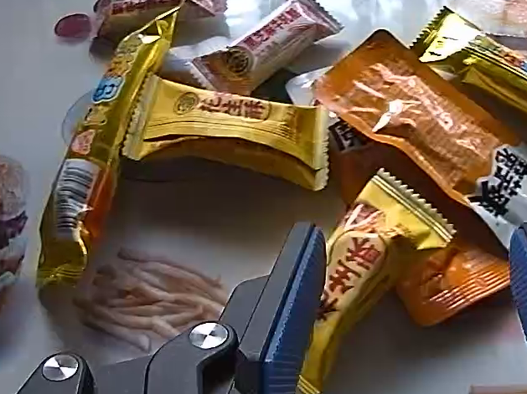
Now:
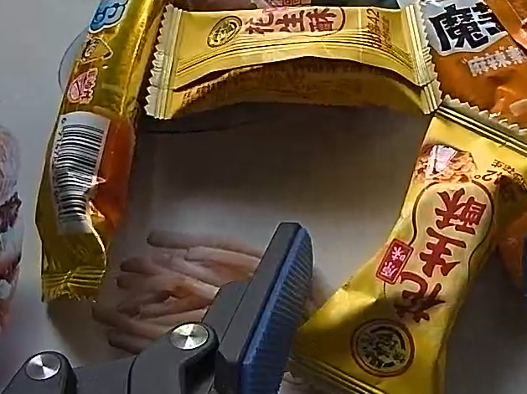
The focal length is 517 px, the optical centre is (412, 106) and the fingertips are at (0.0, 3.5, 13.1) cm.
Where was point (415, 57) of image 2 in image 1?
[317, 146]
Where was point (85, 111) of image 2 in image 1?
[83, 159]
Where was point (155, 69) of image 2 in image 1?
[133, 121]
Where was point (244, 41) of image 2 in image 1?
[197, 115]
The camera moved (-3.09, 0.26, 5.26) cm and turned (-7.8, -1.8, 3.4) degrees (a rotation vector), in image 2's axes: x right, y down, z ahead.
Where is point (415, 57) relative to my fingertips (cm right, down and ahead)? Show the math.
Same point in image 1: (317, 146)
Lens distortion: small
Corrected for the turn = (317, 146) rotated by (7.8, 1.8, -3.4) degrees = (334, 81)
Parallax in x = 334 - 415 = -81 px
Pixels from centre = 334 - 412 = -78 px
Depth = (focal length * move right - pixels from centre * move ahead) / parallax = (517 * (-3.09) - (-78) * 5.26) / (-81) = (-1597.53 - (-410.28)) / (-81) = -1187.25 / (-81) = 14.7 cm
Right of the camera = (x - centre x) * depth / focal length = (415 - 412) * 14.7 / 517 = 0.1 cm
Down from the camera = (y - centre y) * depth / focal length = (57 - 106) * 14.7 / 517 = -1.4 cm
From the fingertips = (right, down, depth) - fingertips = (0.1, -1.4, 14.7) - (0.0, 3.5, 13.1) = (0.1, -4.9, 1.6) cm
Between the fingers? no
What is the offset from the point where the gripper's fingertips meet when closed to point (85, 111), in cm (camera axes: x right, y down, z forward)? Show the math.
Same point in image 1: (83, 159)
Lens distortion: too large to triangulate
Depth by eye ≈ 11.1 cm
Right of the camera ≈ -8.2 cm
Down from the camera ≈ 0.1 cm
From the fingertips = (right, down, depth) - fingertips = (-8.2, 0.1, 11.1) - (0.0, 3.5, 13.1) = (-8.2, -3.4, -2.0) cm
Between the fingers? no
